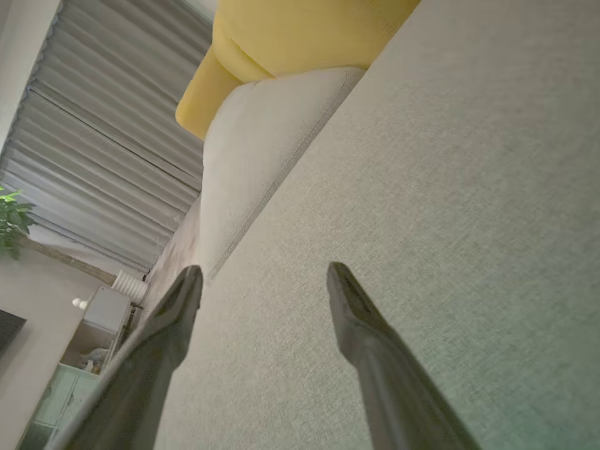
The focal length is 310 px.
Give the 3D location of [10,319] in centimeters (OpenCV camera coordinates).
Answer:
(-238.7, 76.7, 217.9)

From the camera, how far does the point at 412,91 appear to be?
0.284m

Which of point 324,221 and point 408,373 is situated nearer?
point 408,373

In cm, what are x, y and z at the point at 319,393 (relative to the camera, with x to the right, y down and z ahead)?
(1.2, 10.4, 18.5)

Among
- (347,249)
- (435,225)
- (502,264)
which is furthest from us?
(347,249)

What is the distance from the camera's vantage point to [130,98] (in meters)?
3.253

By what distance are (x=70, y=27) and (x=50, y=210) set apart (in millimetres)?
2001

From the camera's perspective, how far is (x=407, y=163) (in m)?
0.234

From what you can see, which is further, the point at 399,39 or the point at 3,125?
the point at 3,125

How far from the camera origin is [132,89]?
322.6 centimetres

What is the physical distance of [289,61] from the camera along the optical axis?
1038 mm

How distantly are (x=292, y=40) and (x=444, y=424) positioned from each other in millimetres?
914

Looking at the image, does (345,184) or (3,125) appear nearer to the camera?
(345,184)

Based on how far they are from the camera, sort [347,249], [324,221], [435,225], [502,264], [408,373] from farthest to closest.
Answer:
[324,221] → [347,249] → [435,225] → [502,264] → [408,373]

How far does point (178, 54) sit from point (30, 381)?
131.18 inches

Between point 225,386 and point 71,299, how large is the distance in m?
3.509

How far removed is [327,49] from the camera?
69.4 cm

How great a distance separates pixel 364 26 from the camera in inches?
21.49

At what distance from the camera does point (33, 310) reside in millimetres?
2462

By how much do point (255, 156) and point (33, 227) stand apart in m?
4.048

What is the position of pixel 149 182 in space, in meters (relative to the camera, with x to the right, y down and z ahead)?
(-1.822, -0.526, 3.606)

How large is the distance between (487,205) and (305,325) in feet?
0.440

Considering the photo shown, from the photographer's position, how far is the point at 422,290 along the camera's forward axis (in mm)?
173
